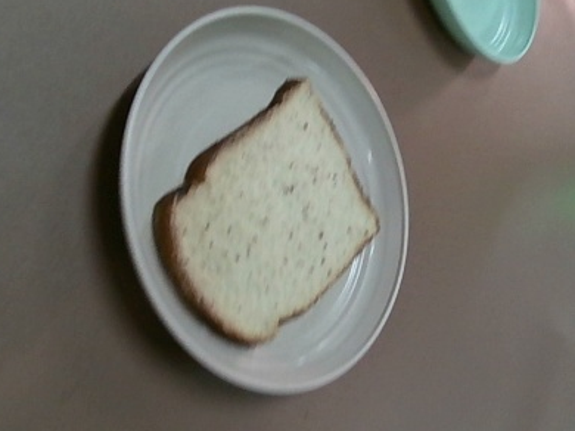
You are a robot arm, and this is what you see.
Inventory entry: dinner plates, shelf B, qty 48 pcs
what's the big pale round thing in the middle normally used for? Serving food
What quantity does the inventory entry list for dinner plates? The entry lists 48 pcs of dinner plates.
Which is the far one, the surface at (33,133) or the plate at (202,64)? the plate at (202,64)
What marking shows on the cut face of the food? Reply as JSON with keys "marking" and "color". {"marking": "small specks", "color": "dark"}
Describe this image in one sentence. A slice of speckled bread with a brown crust lies on a pale round plate on a brownish-grey surface, with part of a mint-green dish at the top right.
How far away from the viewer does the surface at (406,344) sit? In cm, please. 39.9 cm
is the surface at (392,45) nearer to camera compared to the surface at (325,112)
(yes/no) no
